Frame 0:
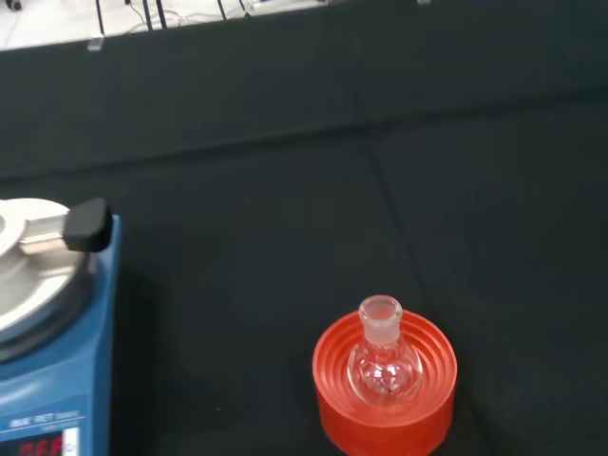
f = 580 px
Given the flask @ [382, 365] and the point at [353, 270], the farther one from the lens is the point at [353, 270].
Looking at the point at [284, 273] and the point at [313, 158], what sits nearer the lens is the point at [284, 273].
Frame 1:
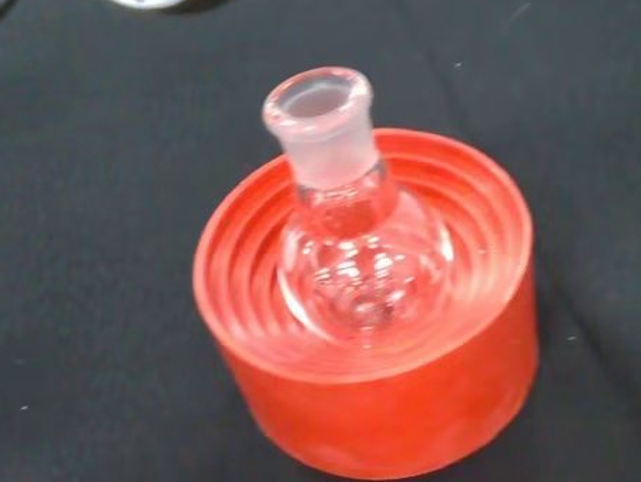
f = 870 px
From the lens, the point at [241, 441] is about 10.4 inches away.
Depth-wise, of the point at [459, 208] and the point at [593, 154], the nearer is the point at [459, 208].
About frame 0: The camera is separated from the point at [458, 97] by 27.1 inches.
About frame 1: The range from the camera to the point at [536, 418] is 9.9 inches.
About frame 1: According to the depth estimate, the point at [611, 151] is 12.3 inches from the camera.
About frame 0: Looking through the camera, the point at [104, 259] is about 18.2 inches away.
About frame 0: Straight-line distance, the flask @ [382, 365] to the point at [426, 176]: 10.6 inches.
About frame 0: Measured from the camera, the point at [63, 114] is 28.6 inches away.
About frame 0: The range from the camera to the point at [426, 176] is 23.3 inches.
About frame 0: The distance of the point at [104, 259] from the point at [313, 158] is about 10.1 inches.
